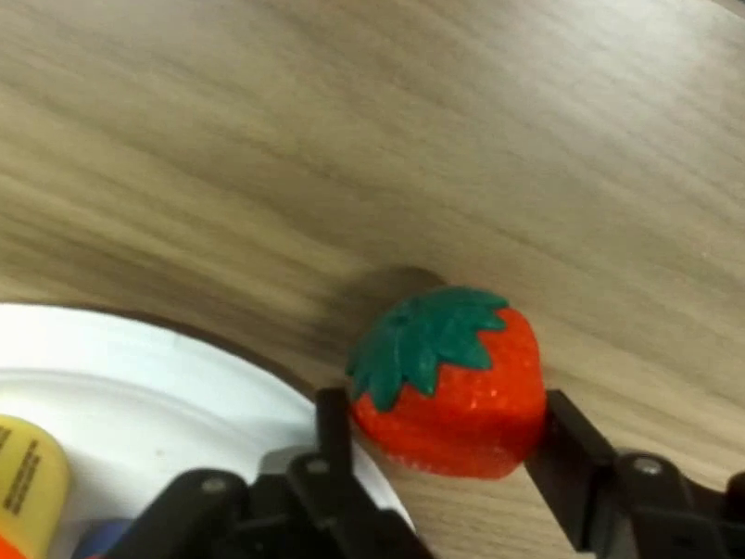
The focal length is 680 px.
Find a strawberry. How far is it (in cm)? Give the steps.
Pixel: (445, 364)
Edge pixels: (351, 382), (543, 382)
Apparent span = 543 - 351 = 192 px
Physical span ≈ 4.2 cm
Distance = focal length * physical span / apparent span = 680 * 4.2 / 192 = 14.9 cm
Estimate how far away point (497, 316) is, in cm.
14.9
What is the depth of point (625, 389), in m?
0.19
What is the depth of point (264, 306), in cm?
17.4
